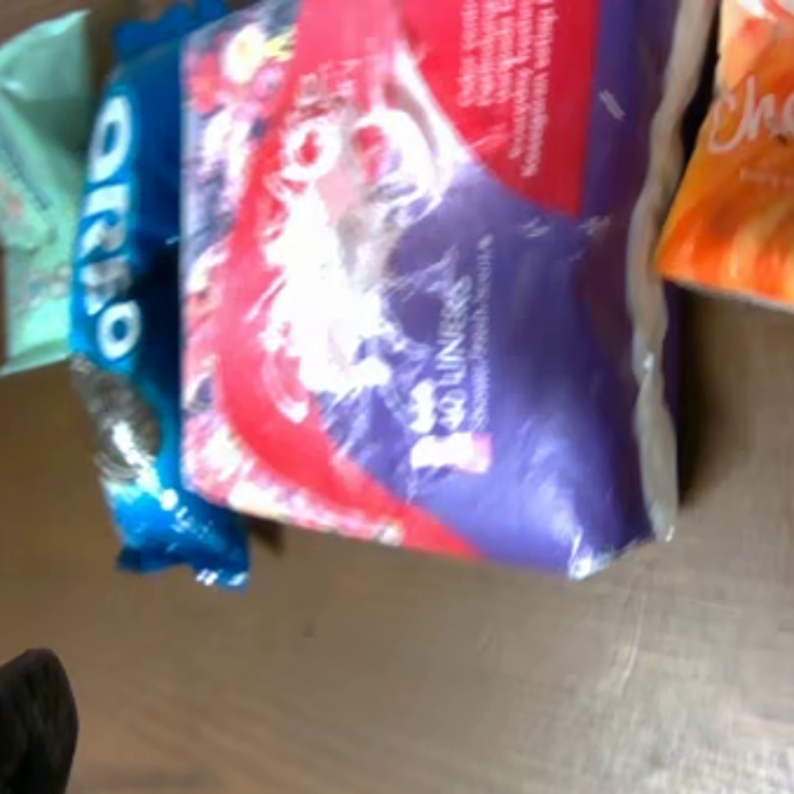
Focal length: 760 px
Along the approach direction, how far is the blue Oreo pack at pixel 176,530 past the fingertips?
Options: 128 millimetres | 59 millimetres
128 millimetres
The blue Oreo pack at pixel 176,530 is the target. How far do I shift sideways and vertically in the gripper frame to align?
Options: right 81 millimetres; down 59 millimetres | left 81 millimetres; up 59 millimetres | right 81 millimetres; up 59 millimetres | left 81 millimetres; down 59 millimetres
left 81 millimetres; down 59 millimetres
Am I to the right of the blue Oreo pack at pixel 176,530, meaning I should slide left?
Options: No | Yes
Yes
